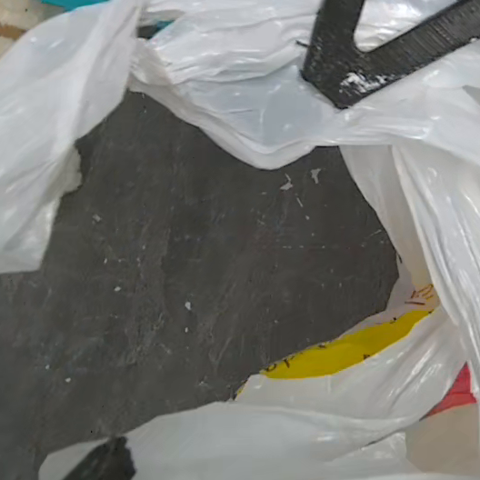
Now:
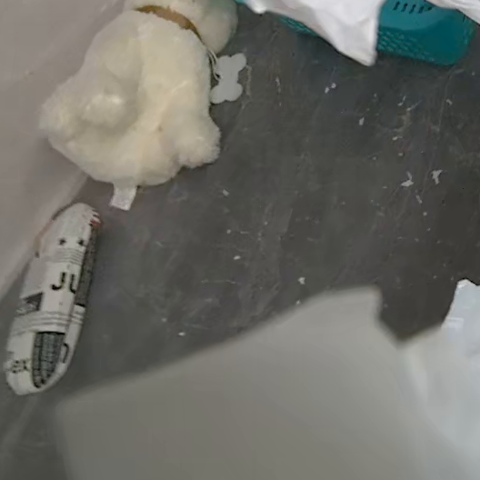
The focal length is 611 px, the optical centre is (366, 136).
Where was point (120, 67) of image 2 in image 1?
out of view
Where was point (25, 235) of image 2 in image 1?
out of view
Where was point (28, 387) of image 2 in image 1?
out of view
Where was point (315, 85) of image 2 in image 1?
hidden
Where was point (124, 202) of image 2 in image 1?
out of view
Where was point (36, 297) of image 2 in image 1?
out of view
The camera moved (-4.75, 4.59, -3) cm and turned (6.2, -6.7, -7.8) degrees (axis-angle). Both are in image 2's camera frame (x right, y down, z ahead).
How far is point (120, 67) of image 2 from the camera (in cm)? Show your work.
In image 1: out of view, so can't triangulate
Depth by eye ≈ 53.5 cm
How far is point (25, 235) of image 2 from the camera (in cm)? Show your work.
In image 1: out of view, so can't triangulate
Depth by eye ≈ 65.0 cm
